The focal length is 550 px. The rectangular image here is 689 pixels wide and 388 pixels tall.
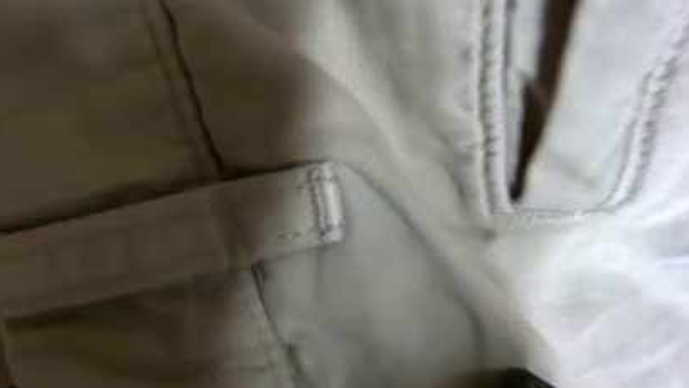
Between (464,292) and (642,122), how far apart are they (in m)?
0.044

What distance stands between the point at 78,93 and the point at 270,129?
3.0 centimetres

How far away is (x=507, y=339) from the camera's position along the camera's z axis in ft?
0.325

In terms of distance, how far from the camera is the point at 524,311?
0.103 meters

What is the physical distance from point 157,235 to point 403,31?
0.050 meters

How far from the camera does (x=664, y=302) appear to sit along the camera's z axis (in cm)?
11.2

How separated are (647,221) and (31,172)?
0.356 ft

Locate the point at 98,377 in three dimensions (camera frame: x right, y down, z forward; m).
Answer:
(-0.039, 0.029, 0.082)

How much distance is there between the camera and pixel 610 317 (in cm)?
11.0

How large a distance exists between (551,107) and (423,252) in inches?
1.29

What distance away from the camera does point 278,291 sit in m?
0.087

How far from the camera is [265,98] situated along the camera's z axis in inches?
3.29

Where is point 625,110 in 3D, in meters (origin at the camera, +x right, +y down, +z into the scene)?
(0.049, -0.014, 0.100)

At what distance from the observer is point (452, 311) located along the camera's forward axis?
0.096 m

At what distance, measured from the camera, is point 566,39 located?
95mm

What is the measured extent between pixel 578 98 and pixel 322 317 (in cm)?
5.7

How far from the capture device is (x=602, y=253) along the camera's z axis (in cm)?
10.6

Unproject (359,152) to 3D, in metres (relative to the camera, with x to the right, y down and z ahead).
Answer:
(0.002, -0.007, 0.089)
